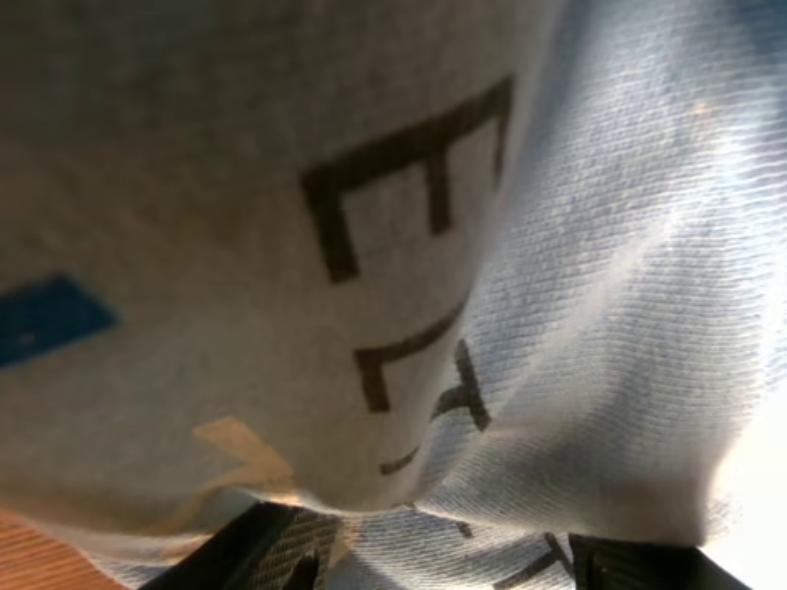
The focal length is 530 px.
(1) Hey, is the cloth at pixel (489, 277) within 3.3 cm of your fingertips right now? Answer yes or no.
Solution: no
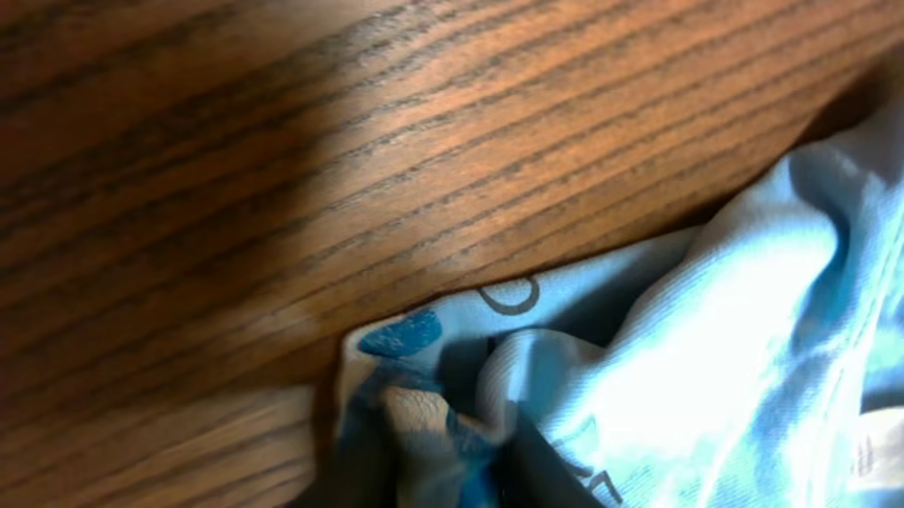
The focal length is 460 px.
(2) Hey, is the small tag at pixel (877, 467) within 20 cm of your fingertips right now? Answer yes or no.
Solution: yes
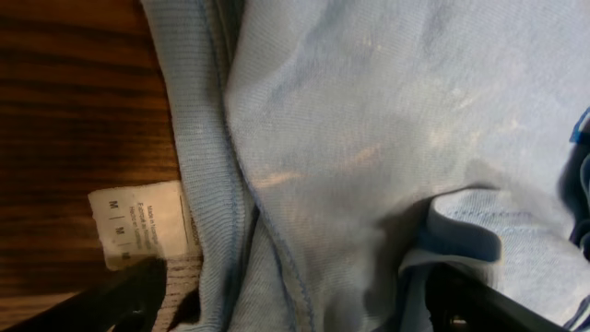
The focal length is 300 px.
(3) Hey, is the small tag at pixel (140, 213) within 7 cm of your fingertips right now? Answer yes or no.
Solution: yes
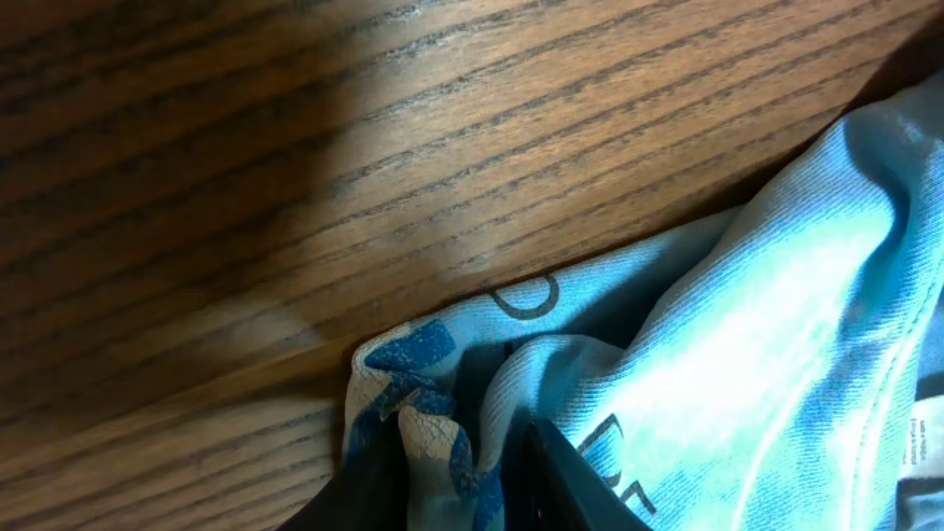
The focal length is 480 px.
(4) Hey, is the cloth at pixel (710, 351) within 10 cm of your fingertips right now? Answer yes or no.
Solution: yes
